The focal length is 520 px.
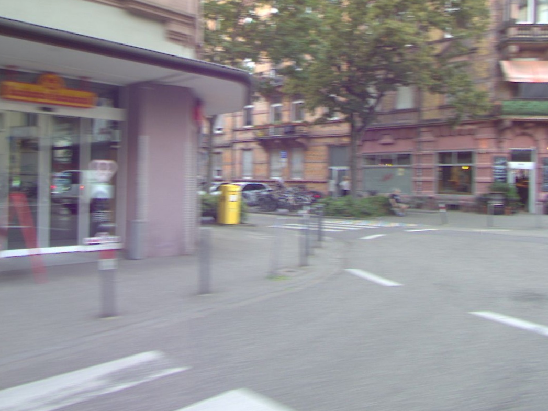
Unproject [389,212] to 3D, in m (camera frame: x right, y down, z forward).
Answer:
(5.15, 0.27, 24.66)

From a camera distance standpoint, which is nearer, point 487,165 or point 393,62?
point 393,62

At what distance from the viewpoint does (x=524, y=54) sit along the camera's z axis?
27198mm

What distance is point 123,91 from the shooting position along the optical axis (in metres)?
8.71

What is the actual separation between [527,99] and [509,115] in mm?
1100

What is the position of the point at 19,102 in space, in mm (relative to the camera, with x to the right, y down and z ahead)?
(-3990, -1540, 7528)

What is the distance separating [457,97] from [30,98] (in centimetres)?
1925

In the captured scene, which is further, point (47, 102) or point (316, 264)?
point (316, 264)

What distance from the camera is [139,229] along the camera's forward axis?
8.52 m

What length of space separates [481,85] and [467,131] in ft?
16.2

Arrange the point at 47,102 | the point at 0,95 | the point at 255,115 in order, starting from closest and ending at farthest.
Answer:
the point at 0,95 < the point at 47,102 < the point at 255,115

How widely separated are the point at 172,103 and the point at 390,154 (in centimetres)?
2332

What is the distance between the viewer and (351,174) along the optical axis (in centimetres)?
2638

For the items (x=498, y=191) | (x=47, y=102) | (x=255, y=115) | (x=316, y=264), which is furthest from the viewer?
(x=255, y=115)

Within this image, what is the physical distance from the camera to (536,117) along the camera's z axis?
2738 centimetres

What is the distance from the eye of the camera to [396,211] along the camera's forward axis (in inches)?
993

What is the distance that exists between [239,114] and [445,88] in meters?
17.4

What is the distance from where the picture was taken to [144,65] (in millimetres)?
7797

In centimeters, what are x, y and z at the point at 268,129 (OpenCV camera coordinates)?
(-48, -525, 3678)

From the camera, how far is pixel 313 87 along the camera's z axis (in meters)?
25.5

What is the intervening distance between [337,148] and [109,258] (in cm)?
2579

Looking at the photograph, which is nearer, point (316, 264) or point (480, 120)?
point (316, 264)

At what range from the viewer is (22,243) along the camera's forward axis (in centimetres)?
775
